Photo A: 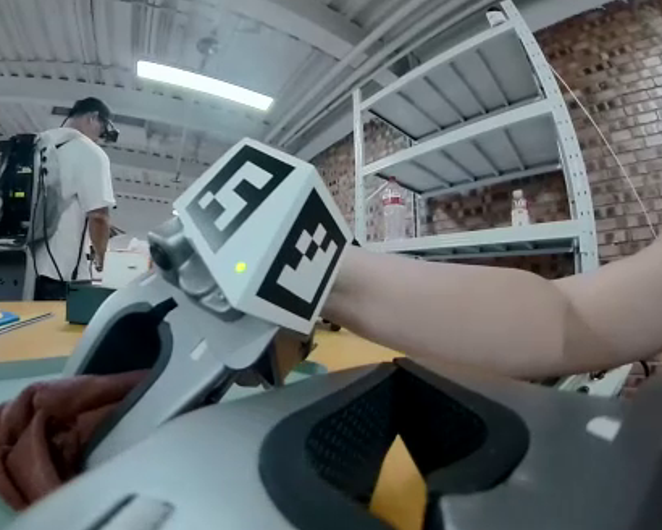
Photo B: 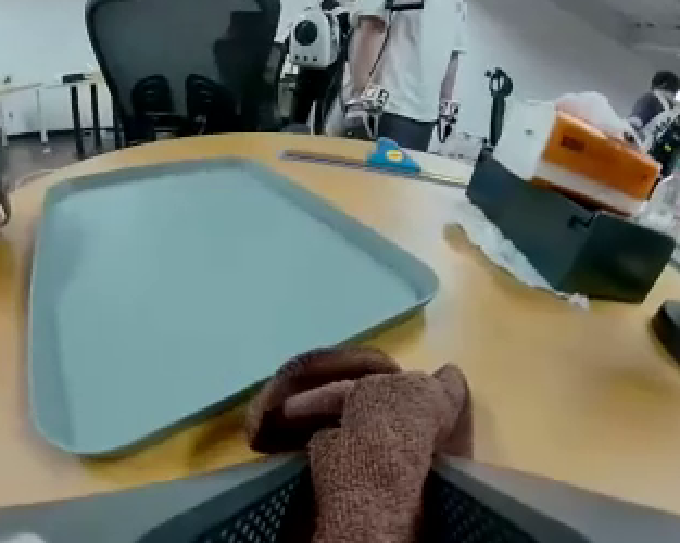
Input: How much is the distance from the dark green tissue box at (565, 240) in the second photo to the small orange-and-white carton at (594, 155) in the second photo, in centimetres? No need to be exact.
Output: approximately 10 cm
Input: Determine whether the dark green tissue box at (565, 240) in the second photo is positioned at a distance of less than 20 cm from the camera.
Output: nope
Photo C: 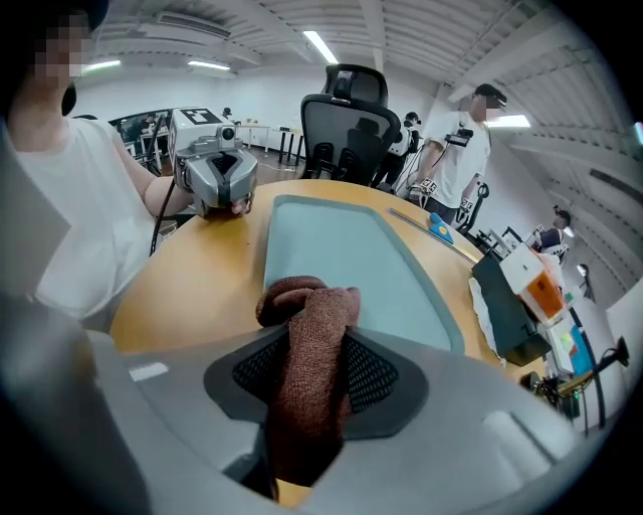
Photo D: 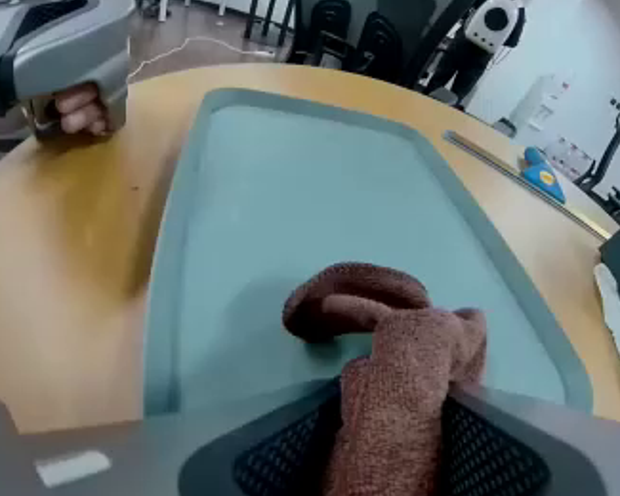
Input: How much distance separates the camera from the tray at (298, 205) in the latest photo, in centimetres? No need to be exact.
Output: approximately 20 cm
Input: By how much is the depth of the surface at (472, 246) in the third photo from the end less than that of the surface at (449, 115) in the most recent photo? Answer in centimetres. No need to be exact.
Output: 14 cm
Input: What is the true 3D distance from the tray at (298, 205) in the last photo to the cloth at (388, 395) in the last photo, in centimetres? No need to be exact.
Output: approximately 15 cm
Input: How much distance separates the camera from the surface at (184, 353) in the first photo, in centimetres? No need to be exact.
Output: approximately 10 cm
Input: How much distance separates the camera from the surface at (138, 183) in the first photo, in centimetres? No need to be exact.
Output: approximately 358 cm
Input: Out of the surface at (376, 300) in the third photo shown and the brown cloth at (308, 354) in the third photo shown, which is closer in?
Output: the brown cloth at (308, 354) in the third photo shown
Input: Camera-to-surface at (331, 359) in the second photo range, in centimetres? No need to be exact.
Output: approximately 13 cm
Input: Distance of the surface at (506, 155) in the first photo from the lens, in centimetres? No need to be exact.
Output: approximately 100 cm
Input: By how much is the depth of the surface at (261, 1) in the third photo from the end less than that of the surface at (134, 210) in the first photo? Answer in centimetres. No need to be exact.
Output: 296 cm
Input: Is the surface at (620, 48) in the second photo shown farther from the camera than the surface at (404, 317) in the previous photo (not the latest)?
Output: yep
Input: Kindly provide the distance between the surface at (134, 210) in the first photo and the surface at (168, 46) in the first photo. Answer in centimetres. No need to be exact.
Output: approximately 309 cm
